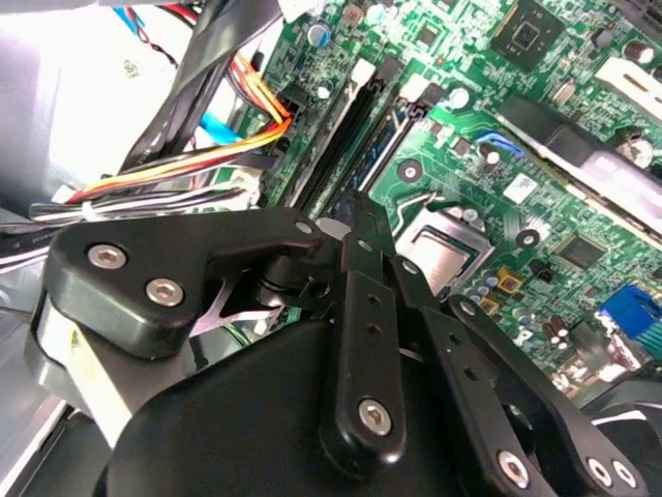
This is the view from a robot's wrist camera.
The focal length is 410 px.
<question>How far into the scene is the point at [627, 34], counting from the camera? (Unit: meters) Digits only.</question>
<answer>0.160</answer>
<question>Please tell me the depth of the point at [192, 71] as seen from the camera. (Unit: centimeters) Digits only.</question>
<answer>11.3</answer>
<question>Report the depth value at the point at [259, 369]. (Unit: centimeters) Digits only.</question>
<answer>7.3</answer>
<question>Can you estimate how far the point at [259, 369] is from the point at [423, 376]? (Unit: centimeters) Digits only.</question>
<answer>3.8</answer>
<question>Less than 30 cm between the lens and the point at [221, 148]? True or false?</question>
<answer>true</answer>
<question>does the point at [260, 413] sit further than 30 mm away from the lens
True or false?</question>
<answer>true</answer>
